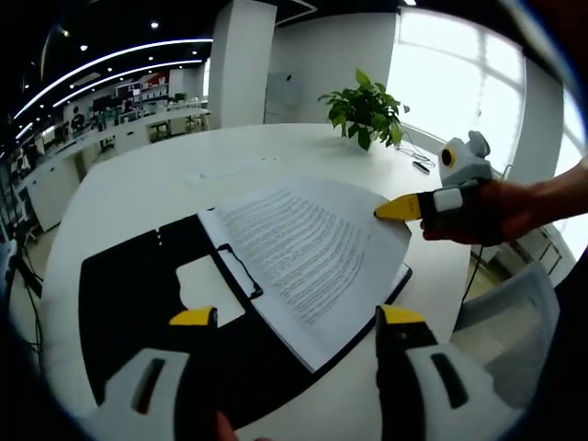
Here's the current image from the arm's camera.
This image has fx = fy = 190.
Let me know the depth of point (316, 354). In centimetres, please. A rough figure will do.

16 cm.

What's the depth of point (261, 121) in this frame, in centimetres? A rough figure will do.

282 cm.

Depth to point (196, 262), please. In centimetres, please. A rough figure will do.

24 cm.

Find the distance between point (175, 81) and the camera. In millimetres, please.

4491 mm.

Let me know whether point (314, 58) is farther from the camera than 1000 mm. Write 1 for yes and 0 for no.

1

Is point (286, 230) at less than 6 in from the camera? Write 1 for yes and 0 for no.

0

